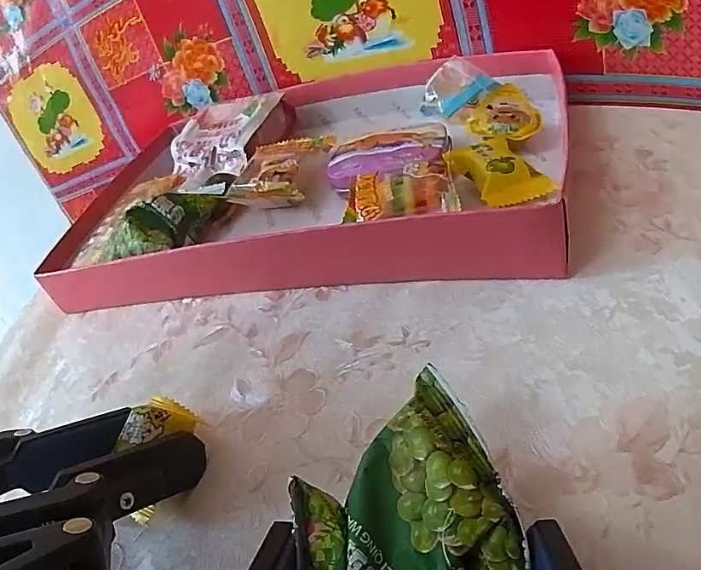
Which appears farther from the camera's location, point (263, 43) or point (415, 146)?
point (263, 43)

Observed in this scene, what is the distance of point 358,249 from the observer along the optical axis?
19.1cm

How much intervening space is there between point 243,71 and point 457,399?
0.290 metres

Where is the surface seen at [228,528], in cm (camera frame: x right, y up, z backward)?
(-3.9, -7.1, -14.2)

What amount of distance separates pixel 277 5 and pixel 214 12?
0.046m

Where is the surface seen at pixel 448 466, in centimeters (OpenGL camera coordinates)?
(2.0, -3.7, -10.2)

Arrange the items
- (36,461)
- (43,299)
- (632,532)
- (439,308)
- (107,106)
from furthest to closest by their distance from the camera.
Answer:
(107,106) → (43,299) → (439,308) → (36,461) → (632,532)

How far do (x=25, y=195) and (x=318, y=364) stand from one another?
0.503 m

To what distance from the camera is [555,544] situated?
0.088 metres

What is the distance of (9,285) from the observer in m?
0.659

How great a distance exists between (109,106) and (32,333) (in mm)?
209

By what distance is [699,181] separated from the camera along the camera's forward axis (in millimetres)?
196

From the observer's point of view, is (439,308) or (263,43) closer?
(439,308)

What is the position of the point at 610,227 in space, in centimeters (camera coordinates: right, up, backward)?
(10.1, 2.7, -18.9)

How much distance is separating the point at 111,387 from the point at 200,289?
0.196 ft

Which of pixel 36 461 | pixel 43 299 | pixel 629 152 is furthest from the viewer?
pixel 43 299

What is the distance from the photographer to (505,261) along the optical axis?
0.177 meters

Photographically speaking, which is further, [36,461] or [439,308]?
[439,308]

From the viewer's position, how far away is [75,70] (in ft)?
1.219

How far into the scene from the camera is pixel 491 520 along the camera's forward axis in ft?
0.308

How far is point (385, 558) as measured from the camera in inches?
3.75

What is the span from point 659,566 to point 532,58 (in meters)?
0.270

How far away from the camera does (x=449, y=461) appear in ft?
0.336
